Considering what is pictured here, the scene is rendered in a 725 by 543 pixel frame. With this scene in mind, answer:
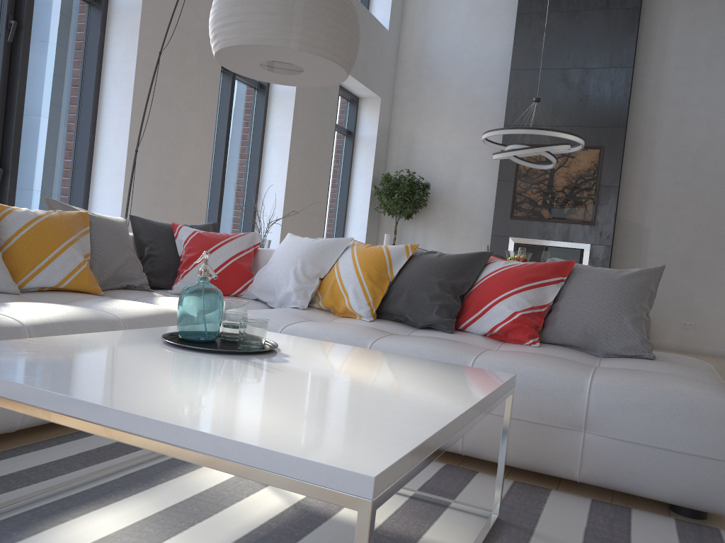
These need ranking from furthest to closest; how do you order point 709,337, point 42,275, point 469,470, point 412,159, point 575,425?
point 412,159 > point 709,337 > point 42,275 > point 469,470 > point 575,425

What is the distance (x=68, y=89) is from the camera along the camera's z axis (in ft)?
15.5

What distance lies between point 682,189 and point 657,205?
341 mm

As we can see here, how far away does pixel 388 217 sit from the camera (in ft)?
30.5

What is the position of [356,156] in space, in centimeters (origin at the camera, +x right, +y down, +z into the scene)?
(-9, -165, 902)

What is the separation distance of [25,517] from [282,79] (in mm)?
1905

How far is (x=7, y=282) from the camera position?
2.57m

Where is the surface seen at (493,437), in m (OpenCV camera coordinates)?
(0.47, 0.59, 2.24)

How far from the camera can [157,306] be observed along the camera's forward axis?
2702 millimetres

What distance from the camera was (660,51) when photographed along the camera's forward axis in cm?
786

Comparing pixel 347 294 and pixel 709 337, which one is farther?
pixel 709 337

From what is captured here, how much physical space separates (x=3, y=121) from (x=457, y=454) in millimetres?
3759

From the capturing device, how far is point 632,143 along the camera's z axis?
7970 millimetres

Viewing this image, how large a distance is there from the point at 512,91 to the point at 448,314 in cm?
614

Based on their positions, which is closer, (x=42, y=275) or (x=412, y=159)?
(x=42, y=275)

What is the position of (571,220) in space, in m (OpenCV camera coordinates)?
(2.63, -0.64, 7.93)

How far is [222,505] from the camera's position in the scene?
1.74 m

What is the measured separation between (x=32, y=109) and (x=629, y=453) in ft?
14.4

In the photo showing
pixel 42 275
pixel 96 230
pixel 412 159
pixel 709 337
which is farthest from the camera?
pixel 412 159

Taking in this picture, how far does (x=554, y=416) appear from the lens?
216 centimetres

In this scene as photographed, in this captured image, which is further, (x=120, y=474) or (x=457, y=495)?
(x=457, y=495)

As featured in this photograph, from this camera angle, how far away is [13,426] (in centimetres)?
202

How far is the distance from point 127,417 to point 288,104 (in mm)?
6161
